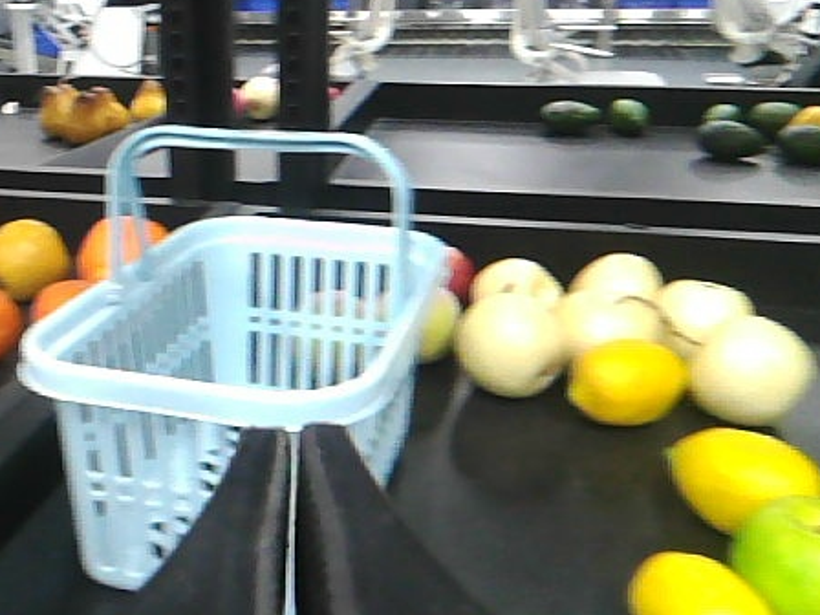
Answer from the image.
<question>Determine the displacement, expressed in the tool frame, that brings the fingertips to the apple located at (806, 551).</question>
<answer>258 millimetres to the right / 220 millimetres down / 263 millimetres forward</answer>
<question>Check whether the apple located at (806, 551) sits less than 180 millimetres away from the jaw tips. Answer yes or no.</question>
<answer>no</answer>
